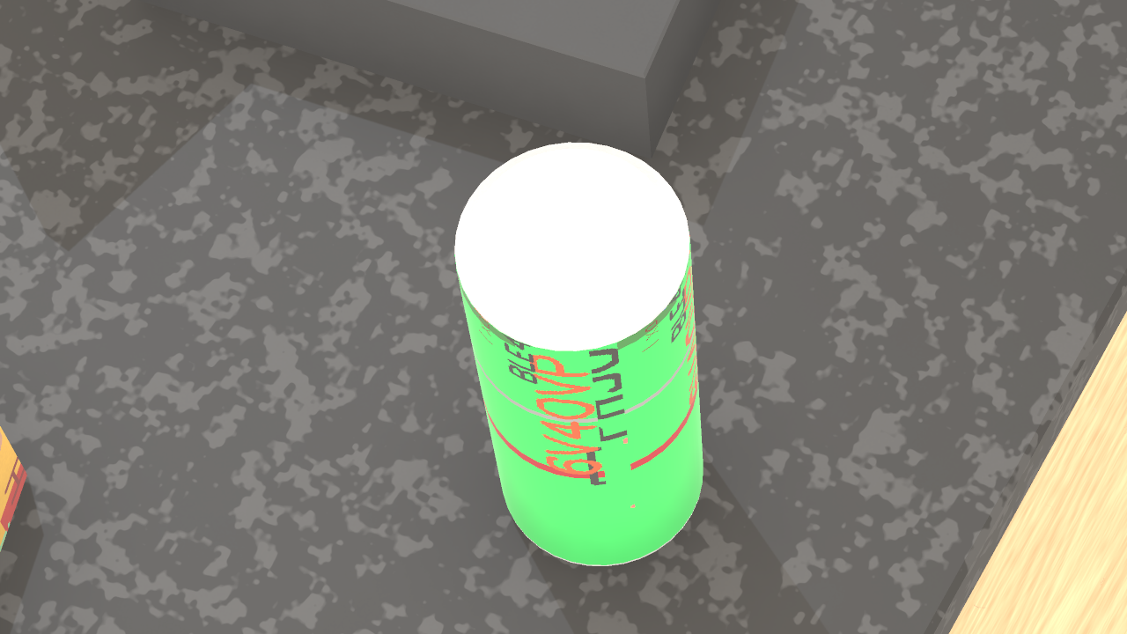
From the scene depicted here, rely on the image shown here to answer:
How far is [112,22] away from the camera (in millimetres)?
854

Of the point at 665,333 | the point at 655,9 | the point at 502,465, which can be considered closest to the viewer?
the point at 665,333

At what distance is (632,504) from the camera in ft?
2.395

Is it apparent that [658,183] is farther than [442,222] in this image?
No

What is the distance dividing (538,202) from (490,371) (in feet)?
0.146

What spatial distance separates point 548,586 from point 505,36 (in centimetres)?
14.8

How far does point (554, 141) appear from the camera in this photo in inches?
32.50

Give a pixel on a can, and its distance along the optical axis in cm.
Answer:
[585, 349], 65.0 cm

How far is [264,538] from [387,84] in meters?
0.142

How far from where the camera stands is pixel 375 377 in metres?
0.796

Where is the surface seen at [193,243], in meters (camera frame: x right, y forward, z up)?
(-0.103, 0.818, 0.020)

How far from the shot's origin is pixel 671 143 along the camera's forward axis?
2.699 feet

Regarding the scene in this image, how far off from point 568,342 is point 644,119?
0.165m

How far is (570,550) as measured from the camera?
2.478ft

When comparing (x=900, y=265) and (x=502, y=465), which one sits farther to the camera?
(x=900, y=265)

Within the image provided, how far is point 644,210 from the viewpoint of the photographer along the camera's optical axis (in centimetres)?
66.0

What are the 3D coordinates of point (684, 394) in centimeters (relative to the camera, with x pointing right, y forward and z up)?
(2.9, 70.3, -1.8)

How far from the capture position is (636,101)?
31.30 inches
